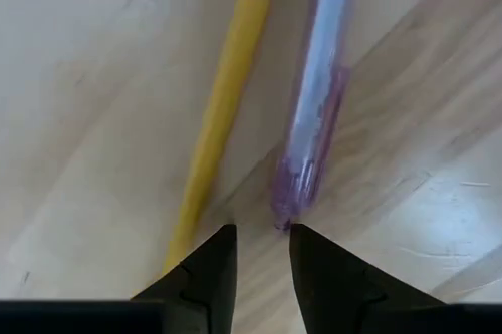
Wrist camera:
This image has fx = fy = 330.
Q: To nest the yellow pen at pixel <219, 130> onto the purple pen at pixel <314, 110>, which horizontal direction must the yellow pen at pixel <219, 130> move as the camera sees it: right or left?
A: Right
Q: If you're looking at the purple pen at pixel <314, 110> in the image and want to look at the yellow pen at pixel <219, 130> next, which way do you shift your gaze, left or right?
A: Left
